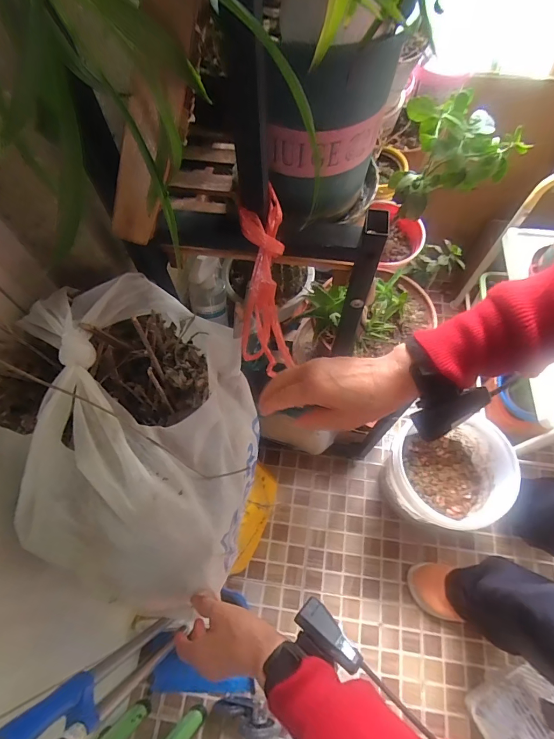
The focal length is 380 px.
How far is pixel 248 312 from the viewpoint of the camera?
39.5 centimetres

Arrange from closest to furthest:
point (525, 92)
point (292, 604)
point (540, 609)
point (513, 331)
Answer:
1. point (513, 331)
2. point (540, 609)
3. point (525, 92)
4. point (292, 604)

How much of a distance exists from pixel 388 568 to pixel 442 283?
100.5cm

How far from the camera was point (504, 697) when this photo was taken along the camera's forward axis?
0.920 metres

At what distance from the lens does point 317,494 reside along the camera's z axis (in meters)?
1.154

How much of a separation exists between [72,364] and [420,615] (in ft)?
3.573

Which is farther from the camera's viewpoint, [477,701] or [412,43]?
[477,701]

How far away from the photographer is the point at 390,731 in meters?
0.293

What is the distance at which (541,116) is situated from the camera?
36.73 inches

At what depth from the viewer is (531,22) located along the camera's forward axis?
759mm

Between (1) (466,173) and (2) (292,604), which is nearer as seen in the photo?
(1) (466,173)

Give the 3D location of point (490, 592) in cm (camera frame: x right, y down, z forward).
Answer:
(40.7, 42.4, 72.7)

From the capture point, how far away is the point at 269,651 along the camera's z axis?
36.2 cm

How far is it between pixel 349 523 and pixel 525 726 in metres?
0.577

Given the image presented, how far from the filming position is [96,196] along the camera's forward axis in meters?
0.346

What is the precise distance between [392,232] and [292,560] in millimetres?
892

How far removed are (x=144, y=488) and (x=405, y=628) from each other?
999 millimetres

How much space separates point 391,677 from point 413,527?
36.5 centimetres

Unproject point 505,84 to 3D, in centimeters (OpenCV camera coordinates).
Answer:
(49.9, -62.2, 83.3)

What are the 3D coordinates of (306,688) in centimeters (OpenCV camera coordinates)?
(2.5, 26.7, 32.0)

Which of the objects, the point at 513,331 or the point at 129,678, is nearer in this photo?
the point at 513,331

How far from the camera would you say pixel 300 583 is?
1052mm

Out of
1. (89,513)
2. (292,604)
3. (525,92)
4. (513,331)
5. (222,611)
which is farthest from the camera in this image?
(292,604)
